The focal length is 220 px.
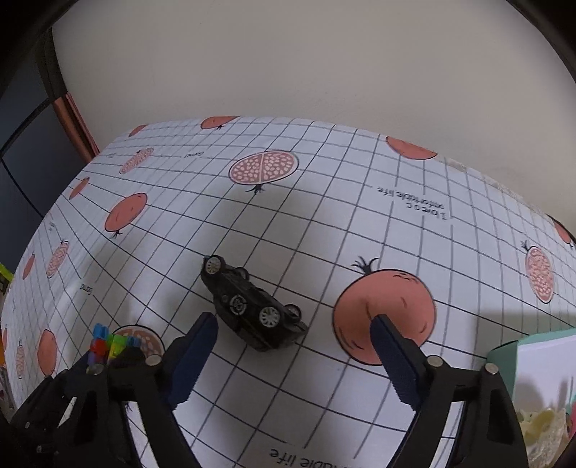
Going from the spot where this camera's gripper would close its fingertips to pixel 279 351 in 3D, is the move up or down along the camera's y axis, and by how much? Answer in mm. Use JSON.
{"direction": "down", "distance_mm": 21}

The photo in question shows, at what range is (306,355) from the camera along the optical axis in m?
0.119

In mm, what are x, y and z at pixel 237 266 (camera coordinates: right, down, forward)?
(-39, 9, 155)

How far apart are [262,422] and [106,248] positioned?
0.231 meters

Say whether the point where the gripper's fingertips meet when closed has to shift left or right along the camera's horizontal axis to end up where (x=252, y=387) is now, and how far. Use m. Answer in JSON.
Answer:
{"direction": "left", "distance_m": 0.024}

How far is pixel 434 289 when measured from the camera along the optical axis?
5.12 inches

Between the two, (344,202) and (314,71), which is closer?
(344,202)

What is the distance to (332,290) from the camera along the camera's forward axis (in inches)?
5.48

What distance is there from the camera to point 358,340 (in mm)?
120

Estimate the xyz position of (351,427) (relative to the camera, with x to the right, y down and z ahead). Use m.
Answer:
(0.033, 0.097, 0.093)

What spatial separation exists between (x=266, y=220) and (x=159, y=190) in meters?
0.153

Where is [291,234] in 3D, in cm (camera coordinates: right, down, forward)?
(0.0, -1.5, 16.6)

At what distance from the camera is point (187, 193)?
208mm

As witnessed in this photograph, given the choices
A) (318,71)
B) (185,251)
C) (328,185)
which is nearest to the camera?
(185,251)

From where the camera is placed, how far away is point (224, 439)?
9.2 centimetres

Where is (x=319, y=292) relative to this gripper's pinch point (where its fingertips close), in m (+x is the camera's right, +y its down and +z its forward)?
(0.017, -0.012, 0.010)

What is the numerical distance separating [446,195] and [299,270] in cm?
16.6

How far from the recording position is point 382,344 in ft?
0.304

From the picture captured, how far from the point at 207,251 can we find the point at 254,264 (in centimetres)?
4.2

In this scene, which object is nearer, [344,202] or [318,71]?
[344,202]

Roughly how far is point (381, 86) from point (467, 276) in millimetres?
242

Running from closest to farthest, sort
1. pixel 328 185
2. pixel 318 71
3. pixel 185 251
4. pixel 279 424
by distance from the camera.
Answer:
pixel 279 424
pixel 185 251
pixel 328 185
pixel 318 71

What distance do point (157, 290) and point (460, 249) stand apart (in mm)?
247

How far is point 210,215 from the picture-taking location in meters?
0.186

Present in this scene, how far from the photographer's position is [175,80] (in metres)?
0.306

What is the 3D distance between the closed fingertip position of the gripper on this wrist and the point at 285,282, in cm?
2.5
